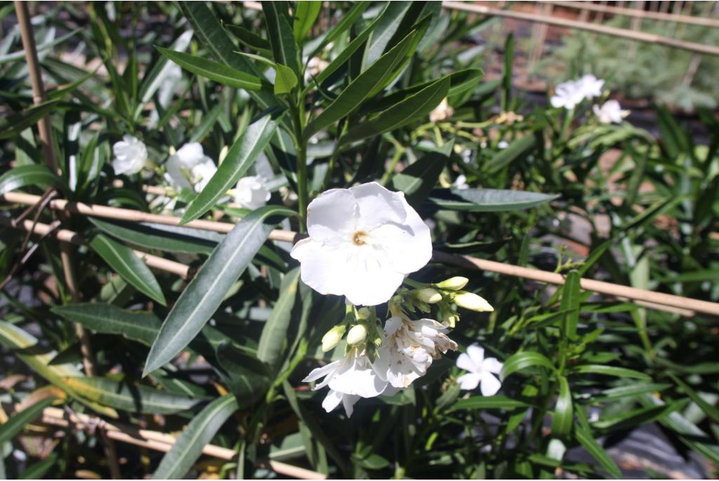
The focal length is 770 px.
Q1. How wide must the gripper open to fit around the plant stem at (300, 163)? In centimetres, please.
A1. 0.4 cm.

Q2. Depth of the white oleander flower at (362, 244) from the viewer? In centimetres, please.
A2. 31.6 cm.

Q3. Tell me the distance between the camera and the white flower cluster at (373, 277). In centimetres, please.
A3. 30.8 cm.

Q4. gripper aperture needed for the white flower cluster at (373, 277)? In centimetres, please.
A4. 6.5 cm.

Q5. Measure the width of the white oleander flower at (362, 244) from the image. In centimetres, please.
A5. 5.5 cm.

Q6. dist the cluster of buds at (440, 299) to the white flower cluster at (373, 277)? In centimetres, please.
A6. 3.3 cm.

